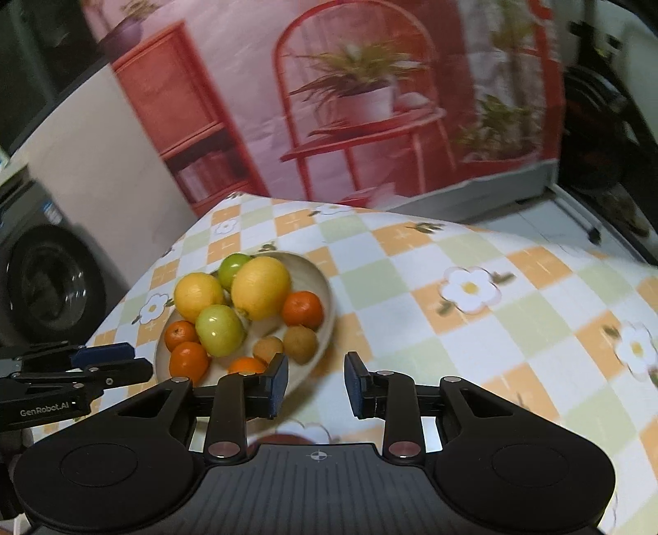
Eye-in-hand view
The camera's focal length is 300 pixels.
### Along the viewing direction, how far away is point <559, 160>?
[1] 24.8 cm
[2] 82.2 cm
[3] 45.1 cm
2

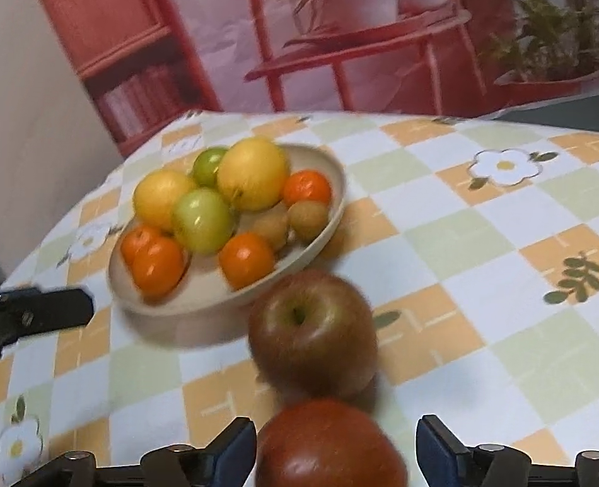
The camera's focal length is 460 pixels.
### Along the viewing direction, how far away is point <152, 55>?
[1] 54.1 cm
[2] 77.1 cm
2

